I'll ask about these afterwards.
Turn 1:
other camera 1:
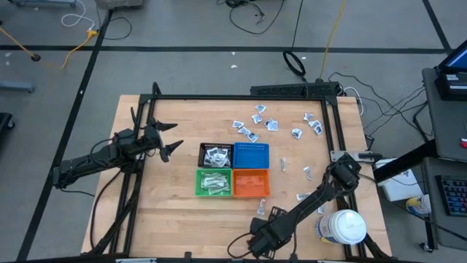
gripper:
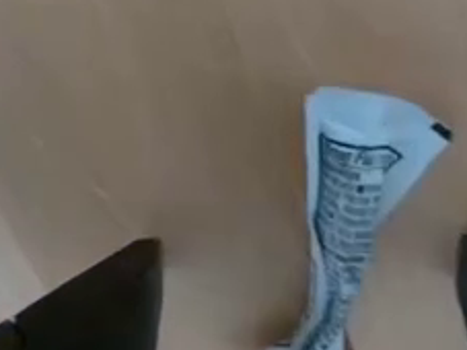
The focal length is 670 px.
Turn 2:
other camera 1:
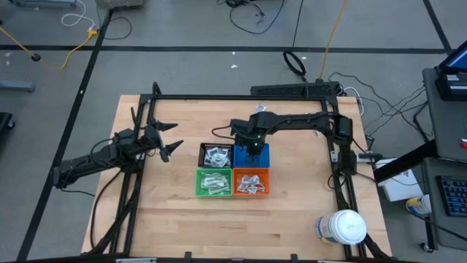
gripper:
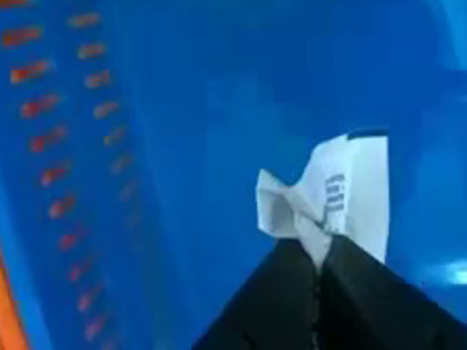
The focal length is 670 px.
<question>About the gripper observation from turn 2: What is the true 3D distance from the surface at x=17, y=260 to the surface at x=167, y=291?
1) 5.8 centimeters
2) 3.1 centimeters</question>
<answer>1</answer>
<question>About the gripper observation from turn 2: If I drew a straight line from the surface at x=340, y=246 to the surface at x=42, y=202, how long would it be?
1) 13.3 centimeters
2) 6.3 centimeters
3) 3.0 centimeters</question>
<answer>2</answer>
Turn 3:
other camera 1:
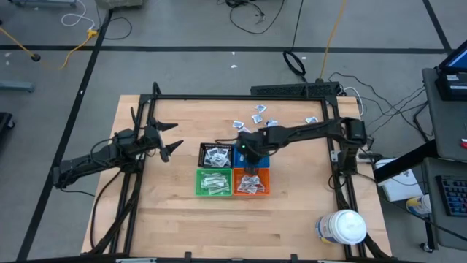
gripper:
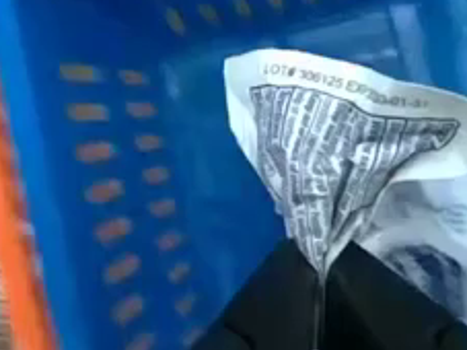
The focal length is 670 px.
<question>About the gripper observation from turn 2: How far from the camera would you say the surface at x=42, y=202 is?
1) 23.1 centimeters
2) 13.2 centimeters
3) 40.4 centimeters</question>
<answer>2</answer>
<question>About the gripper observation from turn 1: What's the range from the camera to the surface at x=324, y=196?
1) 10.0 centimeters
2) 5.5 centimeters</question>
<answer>1</answer>
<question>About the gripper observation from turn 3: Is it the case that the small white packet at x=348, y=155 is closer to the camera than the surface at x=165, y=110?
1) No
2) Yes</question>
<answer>2</answer>
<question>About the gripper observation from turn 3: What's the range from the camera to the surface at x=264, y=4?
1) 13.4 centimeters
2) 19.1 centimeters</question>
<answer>1</answer>
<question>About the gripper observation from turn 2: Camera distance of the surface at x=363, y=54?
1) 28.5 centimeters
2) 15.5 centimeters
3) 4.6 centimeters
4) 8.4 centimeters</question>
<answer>2</answer>
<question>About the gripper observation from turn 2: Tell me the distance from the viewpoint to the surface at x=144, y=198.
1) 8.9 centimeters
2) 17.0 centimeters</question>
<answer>2</answer>
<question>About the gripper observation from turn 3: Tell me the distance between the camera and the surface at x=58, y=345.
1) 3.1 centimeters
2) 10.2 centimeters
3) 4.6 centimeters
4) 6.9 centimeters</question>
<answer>2</answer>
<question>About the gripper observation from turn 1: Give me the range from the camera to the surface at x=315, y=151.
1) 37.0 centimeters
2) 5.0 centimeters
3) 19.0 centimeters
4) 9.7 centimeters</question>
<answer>4</answer>
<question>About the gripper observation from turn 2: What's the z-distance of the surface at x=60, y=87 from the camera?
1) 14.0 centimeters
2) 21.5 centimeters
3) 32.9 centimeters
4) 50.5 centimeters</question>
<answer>1</answer>
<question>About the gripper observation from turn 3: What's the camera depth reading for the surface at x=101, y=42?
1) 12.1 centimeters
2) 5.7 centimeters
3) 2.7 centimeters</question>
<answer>1</answer>
